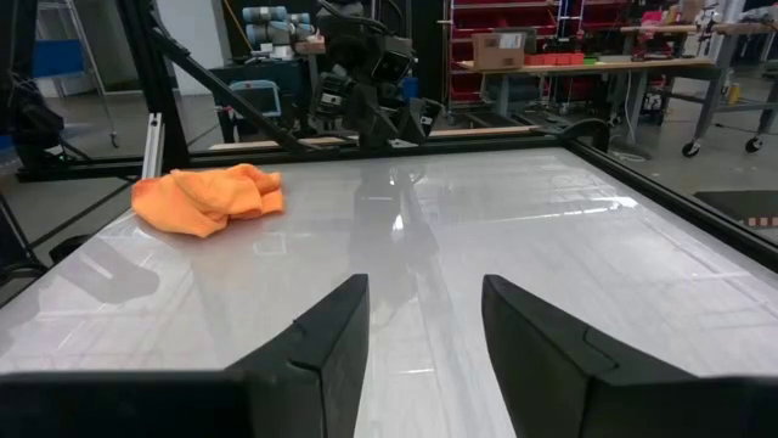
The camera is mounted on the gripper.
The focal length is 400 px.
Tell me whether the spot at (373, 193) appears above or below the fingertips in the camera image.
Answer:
In the camera image, the spot at (373, 193) is above the fingertips.
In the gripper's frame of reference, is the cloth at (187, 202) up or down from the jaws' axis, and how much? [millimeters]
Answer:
Move the gripper 91 millimeters down.
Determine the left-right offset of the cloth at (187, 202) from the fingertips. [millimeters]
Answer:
258 millimeters left.
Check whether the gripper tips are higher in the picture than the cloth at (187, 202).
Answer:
No.
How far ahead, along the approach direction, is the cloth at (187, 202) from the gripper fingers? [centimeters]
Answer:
I'd say 35.6 centimeters.
